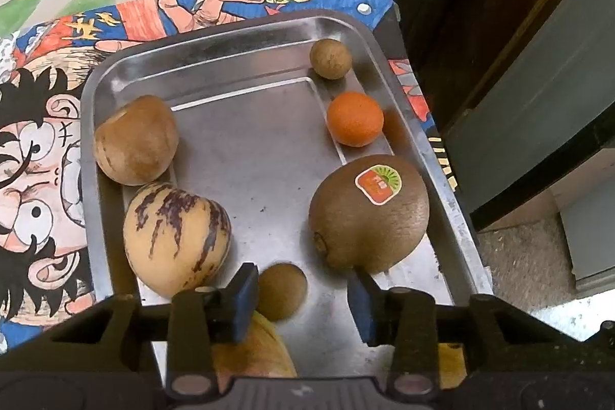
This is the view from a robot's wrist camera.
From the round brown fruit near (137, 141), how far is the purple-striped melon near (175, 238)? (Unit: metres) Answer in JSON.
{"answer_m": 0.058}
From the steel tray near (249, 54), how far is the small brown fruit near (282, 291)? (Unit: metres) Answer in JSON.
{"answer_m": 0.163}
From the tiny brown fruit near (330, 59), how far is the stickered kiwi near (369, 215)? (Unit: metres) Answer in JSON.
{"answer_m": 0.116}
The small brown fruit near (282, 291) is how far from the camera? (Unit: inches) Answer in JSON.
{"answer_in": 6.9}
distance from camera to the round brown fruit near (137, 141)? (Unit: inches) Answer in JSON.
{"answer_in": 7.0}
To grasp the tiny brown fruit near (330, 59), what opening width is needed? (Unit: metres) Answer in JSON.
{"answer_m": 0.028}
